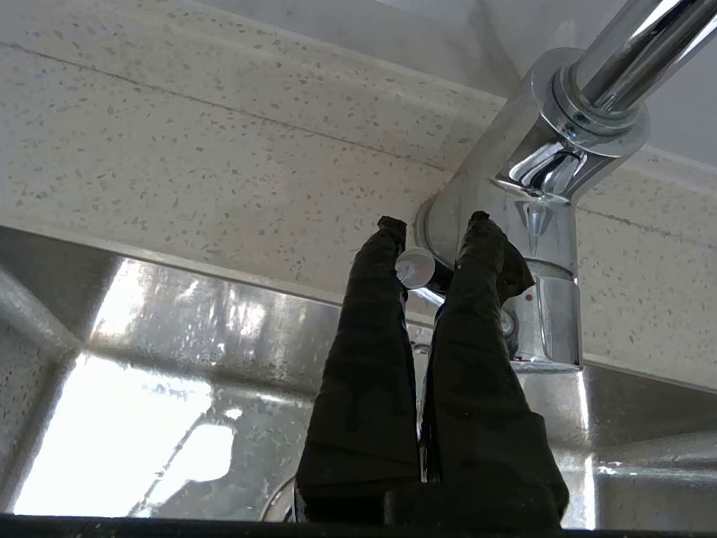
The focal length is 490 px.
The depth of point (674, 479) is thirty-six centimetres.
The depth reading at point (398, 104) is twenty-four centimetres.
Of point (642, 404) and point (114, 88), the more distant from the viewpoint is point (642, 404).
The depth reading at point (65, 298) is twenty-six centimetres.
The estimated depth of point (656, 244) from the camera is twenty-five centimetres.
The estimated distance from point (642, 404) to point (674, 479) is fifteen centimetres.
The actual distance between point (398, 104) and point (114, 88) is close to thirteen centimetres.
